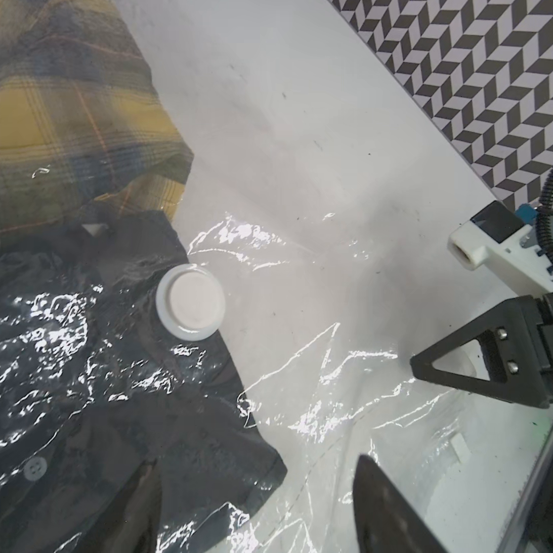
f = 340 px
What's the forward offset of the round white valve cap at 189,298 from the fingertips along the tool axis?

Approximately 0.162 metres.

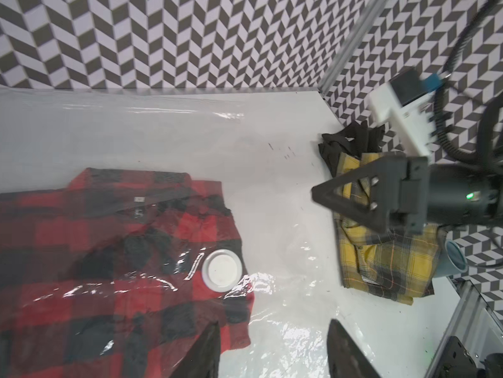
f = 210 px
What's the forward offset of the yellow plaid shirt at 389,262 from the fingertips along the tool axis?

Approximately 0.264 metres.

